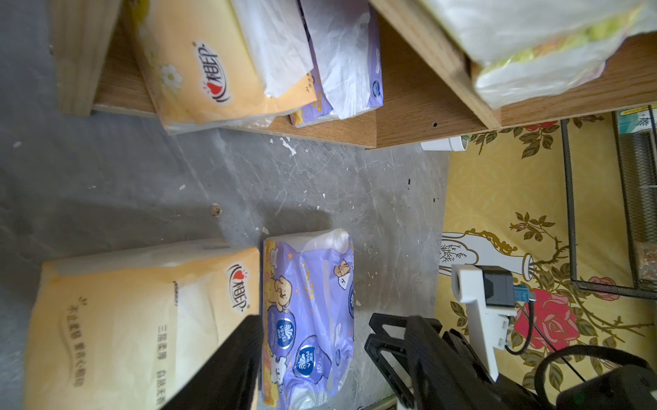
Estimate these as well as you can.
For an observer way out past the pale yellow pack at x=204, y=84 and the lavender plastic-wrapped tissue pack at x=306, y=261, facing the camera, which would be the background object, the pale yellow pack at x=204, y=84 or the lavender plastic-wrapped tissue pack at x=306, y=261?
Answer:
The pale yellow pack.
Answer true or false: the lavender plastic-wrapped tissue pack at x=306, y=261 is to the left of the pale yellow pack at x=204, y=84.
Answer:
False.
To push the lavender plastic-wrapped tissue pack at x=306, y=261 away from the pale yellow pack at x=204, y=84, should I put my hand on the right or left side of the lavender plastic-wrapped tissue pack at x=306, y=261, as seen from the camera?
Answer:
Left.
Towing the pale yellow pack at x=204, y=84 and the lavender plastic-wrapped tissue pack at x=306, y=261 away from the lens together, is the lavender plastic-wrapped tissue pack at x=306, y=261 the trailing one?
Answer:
No.
